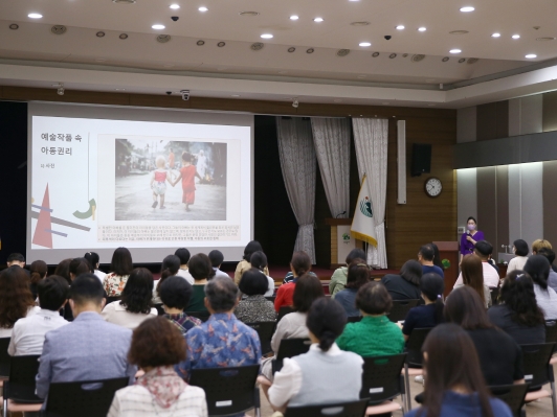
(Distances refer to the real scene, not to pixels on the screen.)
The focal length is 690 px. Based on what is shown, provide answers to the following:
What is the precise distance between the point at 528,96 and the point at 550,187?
1.76 metres

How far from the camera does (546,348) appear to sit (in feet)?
13.8

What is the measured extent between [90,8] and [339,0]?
2.96m

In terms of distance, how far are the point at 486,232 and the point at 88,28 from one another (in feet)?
27.6

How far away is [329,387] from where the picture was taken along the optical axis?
296 cm

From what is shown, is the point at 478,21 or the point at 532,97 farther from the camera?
the point at 532,97

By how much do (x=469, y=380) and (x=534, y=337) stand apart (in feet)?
8.56

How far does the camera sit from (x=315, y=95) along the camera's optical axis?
41.2 ft

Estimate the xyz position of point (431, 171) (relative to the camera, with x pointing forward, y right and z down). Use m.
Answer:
(14.30, 3.15, -0.75)

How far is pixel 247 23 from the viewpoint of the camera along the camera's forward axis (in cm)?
892

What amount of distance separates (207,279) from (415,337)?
2.04 meters

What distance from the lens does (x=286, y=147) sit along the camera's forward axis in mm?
14317

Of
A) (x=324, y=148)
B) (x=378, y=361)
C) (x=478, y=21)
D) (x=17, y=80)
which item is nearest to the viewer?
(x=378, y=361)

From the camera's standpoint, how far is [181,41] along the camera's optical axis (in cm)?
1069

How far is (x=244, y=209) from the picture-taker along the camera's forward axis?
41.8ft

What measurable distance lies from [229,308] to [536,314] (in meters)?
2.05

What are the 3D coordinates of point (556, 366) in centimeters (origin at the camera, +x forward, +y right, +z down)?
(717, 286, 163)

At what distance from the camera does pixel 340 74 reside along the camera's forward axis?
1237 centimetres

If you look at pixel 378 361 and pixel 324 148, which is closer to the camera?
pixel 378 361

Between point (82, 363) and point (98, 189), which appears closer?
point (82, 363)

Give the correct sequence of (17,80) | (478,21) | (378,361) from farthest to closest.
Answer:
(17,80), (478,21), (378,361)

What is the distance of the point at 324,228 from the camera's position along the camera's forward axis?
49.4 feet

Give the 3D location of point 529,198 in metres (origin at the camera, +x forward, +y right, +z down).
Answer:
(12.79, 4.60, -0.19)
